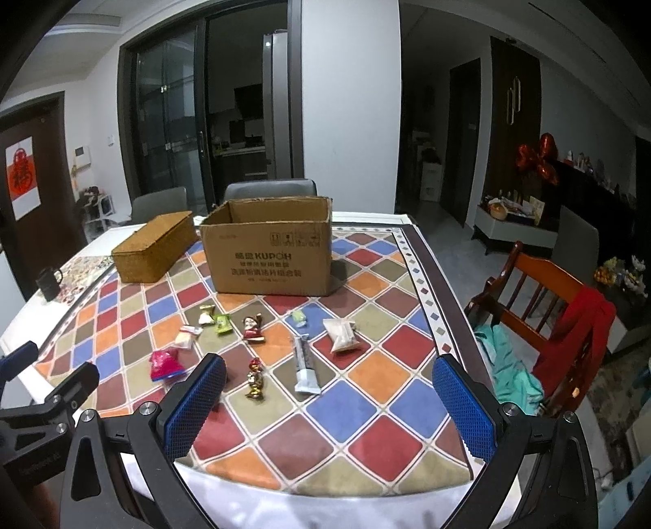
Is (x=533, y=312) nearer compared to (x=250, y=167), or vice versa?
(x=533, y=312)

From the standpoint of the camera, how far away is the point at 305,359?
331 millimetres

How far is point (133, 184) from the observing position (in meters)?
1.534

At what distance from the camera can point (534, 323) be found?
133.0 cm

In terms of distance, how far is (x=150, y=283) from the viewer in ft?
1.672

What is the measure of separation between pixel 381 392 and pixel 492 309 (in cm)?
47.9

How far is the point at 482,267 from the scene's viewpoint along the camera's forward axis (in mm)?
1922

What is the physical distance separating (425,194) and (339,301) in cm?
347.8

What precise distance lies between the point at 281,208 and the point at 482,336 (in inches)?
22.59

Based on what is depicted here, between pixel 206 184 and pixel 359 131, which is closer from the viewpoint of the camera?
pixel 359 131

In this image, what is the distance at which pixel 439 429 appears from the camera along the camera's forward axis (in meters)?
0.248

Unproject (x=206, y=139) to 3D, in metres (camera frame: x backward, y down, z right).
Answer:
(-1.435, -1.003, -0.872)

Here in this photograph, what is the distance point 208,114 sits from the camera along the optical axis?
1.373 m

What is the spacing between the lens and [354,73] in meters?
1.095

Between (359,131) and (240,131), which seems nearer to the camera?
(359,131)

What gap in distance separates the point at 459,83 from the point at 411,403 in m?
3.696

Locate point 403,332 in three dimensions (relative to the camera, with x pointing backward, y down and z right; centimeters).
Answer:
(-39.0, 8.5, 12.0)

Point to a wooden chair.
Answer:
(545, 301)
